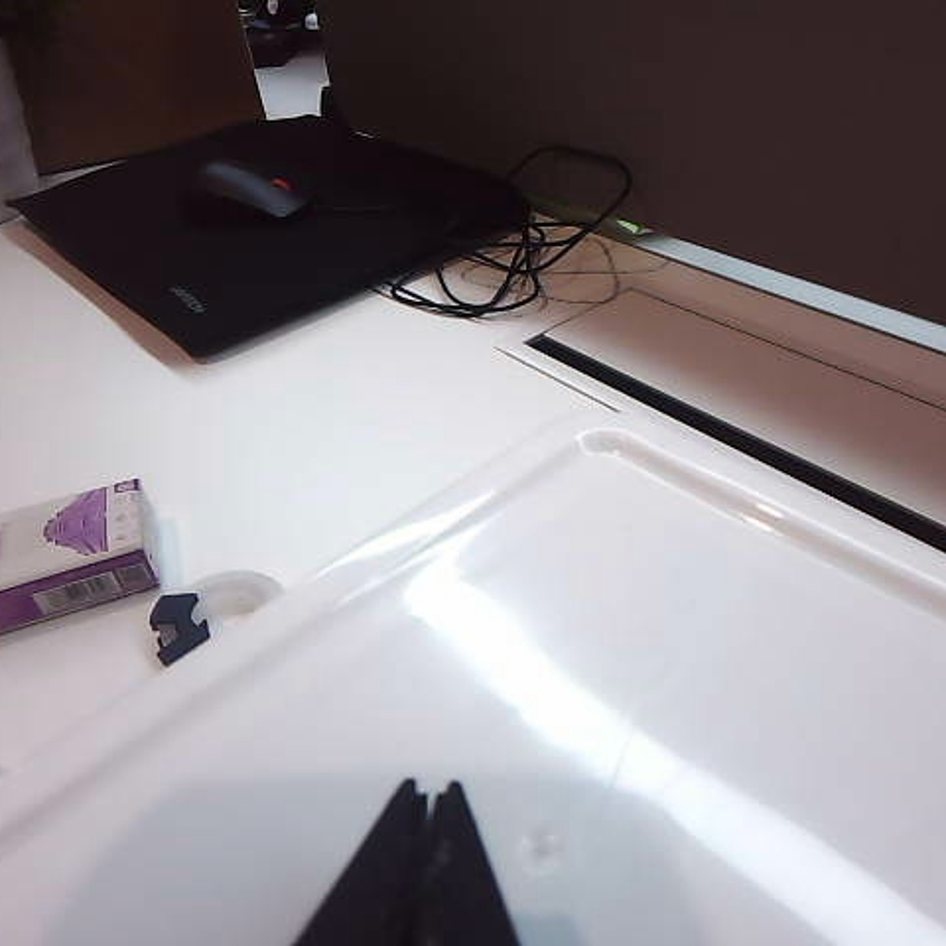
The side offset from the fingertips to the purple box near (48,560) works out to 7.4 inches left.
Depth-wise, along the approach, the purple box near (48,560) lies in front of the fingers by 9.0 inches.
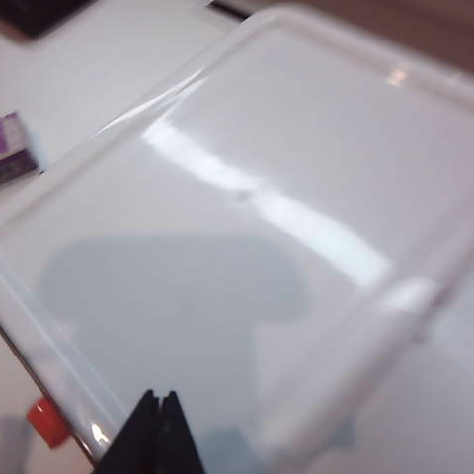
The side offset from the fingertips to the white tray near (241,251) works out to 0.7 inches right.
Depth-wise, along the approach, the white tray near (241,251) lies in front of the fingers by 1.9 inches.
